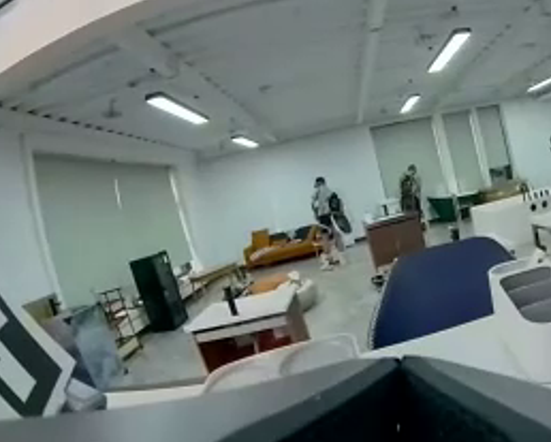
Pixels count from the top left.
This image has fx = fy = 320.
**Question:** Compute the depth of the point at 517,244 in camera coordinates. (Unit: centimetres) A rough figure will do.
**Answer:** 327 centimetres

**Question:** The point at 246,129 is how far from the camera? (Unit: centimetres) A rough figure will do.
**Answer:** 510 centimetres

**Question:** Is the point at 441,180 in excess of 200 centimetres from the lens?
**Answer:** Yes

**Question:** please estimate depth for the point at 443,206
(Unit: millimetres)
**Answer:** 4307 millimetres

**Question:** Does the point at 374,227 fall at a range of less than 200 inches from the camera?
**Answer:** Yes

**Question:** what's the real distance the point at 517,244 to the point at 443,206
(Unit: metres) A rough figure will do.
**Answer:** 1.30 metres

